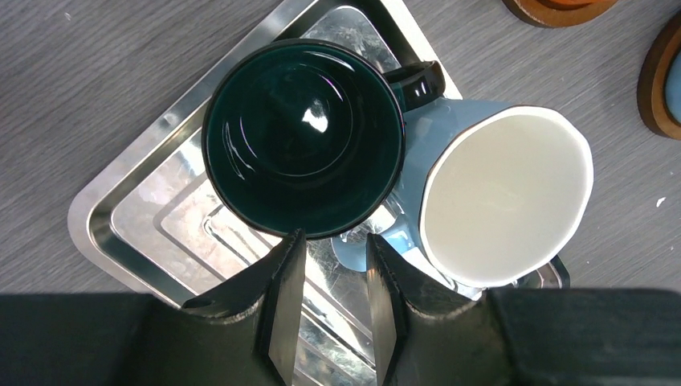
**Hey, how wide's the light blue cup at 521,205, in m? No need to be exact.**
0.08 meters.

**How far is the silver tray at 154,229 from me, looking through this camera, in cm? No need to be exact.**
24 centimeters.

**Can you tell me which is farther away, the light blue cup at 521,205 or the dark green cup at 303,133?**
The dark green cup.

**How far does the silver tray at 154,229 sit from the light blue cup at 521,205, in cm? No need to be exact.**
23 centimeters.

